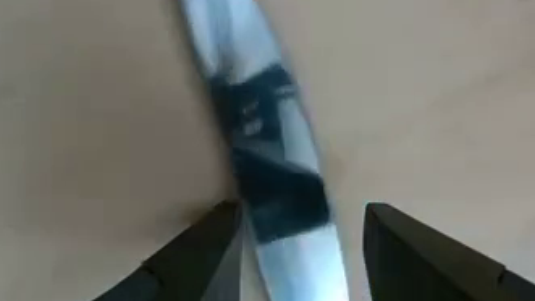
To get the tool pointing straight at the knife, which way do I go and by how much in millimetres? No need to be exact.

left: 1 millimetre, then up: 6 millimetres

